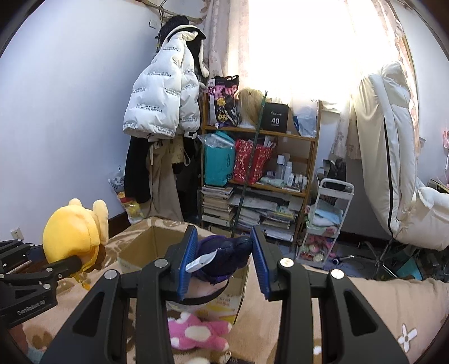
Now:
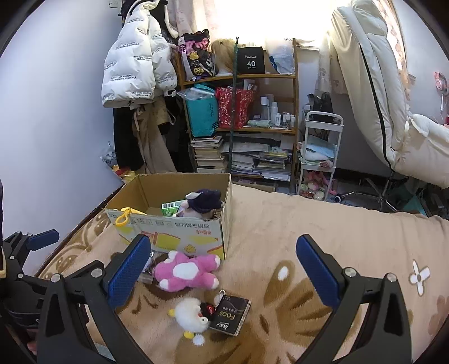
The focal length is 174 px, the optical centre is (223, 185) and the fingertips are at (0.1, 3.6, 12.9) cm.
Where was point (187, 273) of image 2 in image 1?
[199, 335]
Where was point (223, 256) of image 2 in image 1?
[233, 322]
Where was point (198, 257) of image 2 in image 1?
[211, 322]
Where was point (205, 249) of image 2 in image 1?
[218, 315]
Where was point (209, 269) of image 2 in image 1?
[221, 333]
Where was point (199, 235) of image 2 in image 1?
[217, 305]
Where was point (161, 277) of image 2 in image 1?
[173, 335]
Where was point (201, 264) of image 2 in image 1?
[214, 329]
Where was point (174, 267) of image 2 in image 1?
[186, 328]
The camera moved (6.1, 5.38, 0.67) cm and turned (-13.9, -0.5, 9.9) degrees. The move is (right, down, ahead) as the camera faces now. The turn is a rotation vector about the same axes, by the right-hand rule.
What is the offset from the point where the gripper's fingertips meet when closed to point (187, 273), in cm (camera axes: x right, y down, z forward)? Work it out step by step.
In image 1: (199, 335)
Lens distortion: too large to triangulate
Depth ≈ 25.4 cm
Right of the camera ≈ -5.9 cm
Down from the camera ≈ 14.3 cm
From the fingertips = (right, down, depth) − fingertips = (-5.9, 14.3, 25.4) − (0.1, 3.6, 12.9) = (-6.0, 10.7, 12.5) cm
If I closed now, would that point be between the fingertips? no
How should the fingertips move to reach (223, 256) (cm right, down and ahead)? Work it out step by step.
In image 1: (233, 322)
Lens distortion: too large to triangulate
Depth ≈ 30.6 cm
Right of the camera ≈ 0.0 cm
Down from the camera ≈ 13.3 cm
From the fingertips = (right, down, depth) − fingertips = (0.0, 13.3, 30.6) − (0.1, 3.6, 12.9) = (-0.1, 9.7, 17.7) cm
If I closed now, would that point be between the fingertips? no
